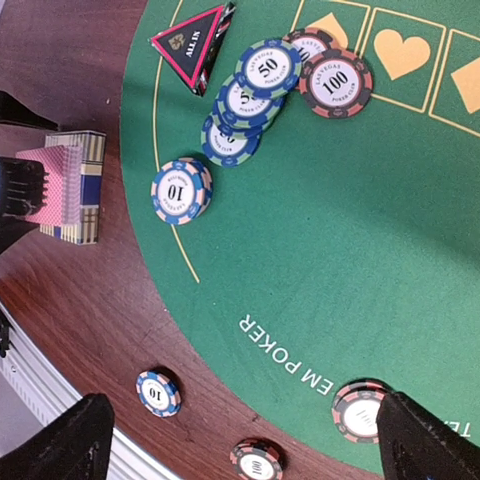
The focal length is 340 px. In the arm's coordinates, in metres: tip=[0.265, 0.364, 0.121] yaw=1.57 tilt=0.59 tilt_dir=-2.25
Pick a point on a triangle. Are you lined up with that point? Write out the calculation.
Triangle: at (187, 44)
Going straight down, the gripper lands at: (330, 322)
Offset right in the image ~ -0.085 m
Offset up in the image ~ 0.177 m
Image right, in the arm's axes = (cos(yaw), sin(yaw)) = (cos(1.57), sin(1.57)) = (0.001, 1.000)
Image up, in the arm's axes = (-sin(yaw), cos(yaw)) = (-1.000, 0.001)
Move = offset right * image right + offset up * image up = -0.085 * (0.001, 1.000) + 0.177 * (-1.000, 0.001) = (-0.177, -0.085) m
New position = tip + move = (0.265, 0.364) + (-0.177, -0.085) = (0.088, 0.279) m
Length of the move = sqrt((-0.177)**2 + (-0.085)**2) = 0.196 m
Lined up (within 0.02 m)? 0.196 >= 0.02, so no
